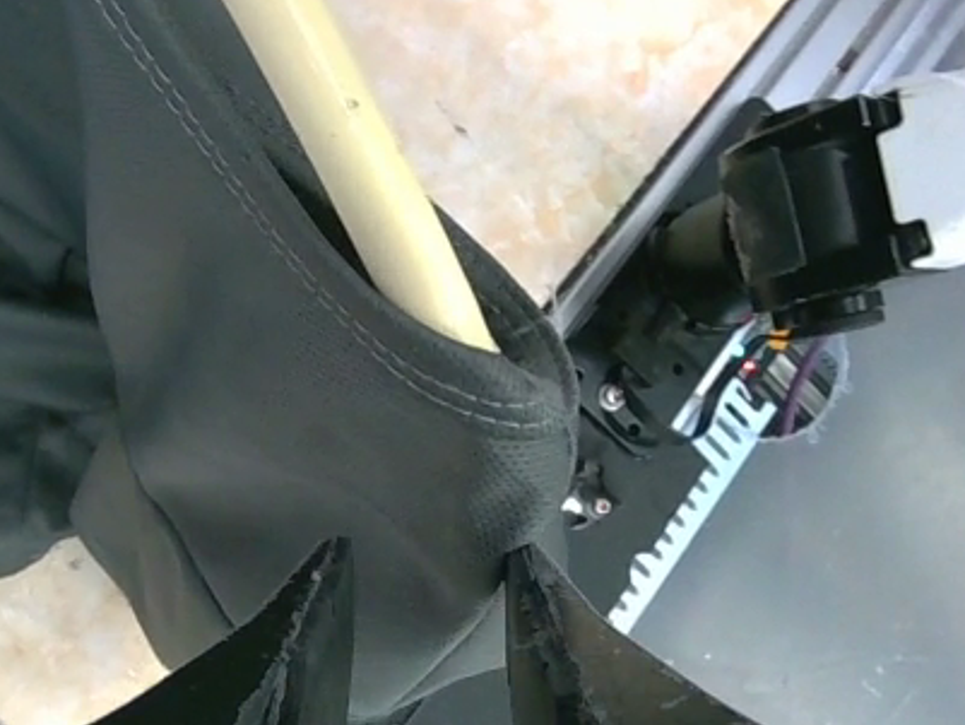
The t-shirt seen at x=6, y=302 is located 26.4 centimeters from the end effector's fingertips.
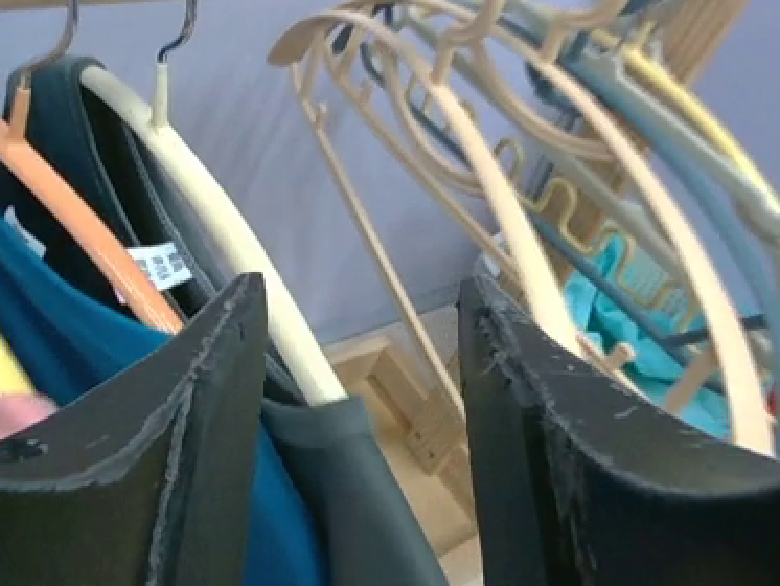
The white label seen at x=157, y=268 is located 17.0 centimeters from the end effector's fingertips.
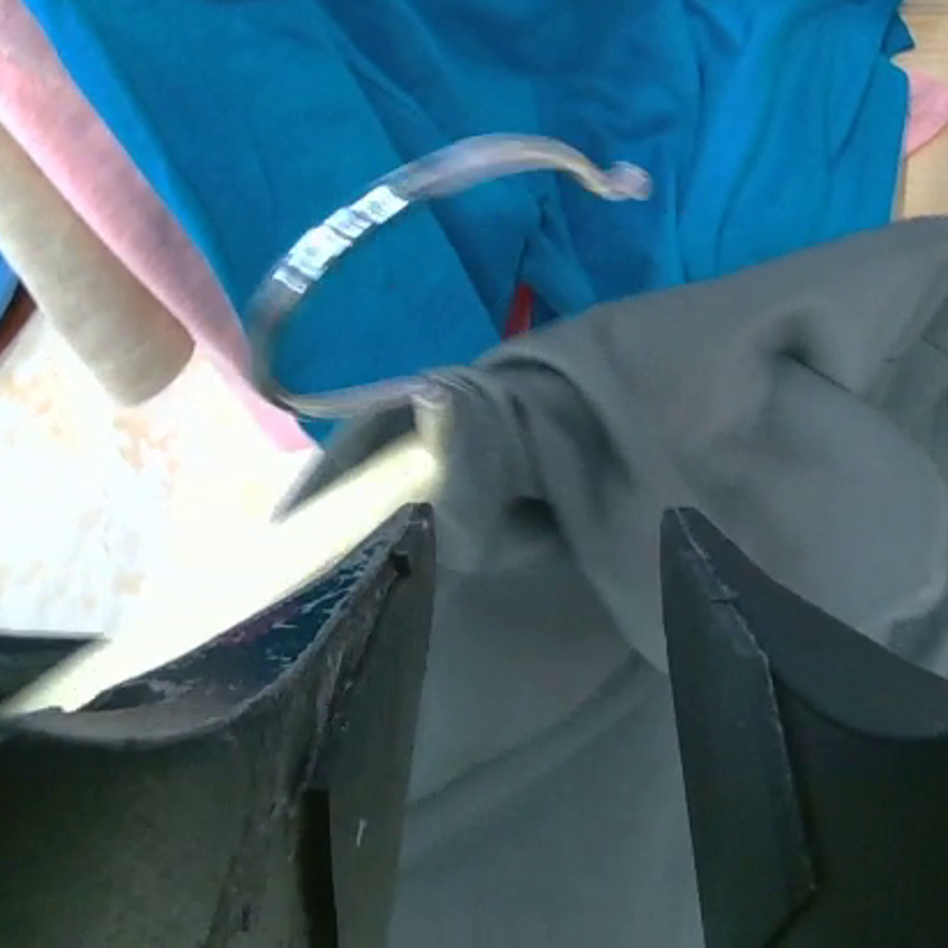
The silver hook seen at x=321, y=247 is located 14.1 centimeters from the end effector's fingertips.
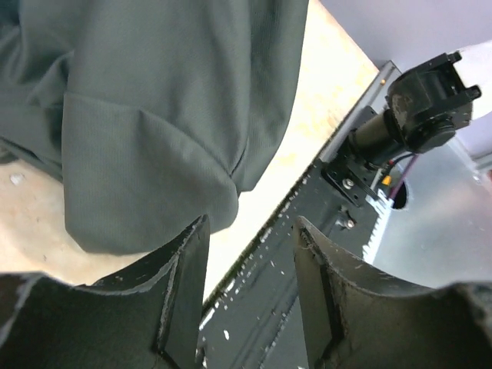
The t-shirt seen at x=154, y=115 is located 8.0 centimeters from the end effector's fingertips.
